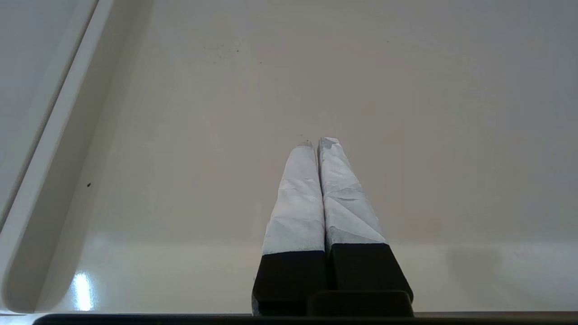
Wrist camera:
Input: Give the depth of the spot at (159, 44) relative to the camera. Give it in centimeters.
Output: Around 28.0 cm
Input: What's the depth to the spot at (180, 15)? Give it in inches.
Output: Around 11.7 in
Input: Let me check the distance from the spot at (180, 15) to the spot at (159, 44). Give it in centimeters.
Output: Around 4.2 cm
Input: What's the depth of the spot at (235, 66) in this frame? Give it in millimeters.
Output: Around 264 mm
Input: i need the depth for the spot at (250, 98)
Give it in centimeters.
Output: Around 24.8 cm
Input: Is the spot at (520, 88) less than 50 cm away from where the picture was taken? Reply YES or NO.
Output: YES
